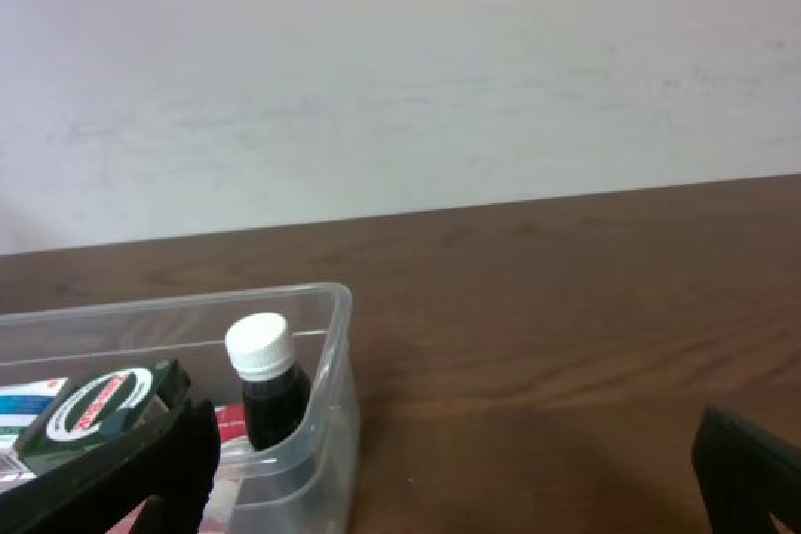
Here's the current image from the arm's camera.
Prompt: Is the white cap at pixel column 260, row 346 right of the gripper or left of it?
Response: Left, I think.

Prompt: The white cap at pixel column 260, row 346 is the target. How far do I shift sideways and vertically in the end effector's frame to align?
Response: It's 0.090 meters to the left and 0.054 meters down in the gripper's frame.

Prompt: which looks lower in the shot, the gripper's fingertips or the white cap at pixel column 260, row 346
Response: In the shot, the gripper's fingertips appear lower than the white cap at pixel column 260, row 346.

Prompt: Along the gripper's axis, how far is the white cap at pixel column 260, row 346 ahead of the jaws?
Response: Roughly 0.112 meters.

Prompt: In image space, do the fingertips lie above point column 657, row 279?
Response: No.

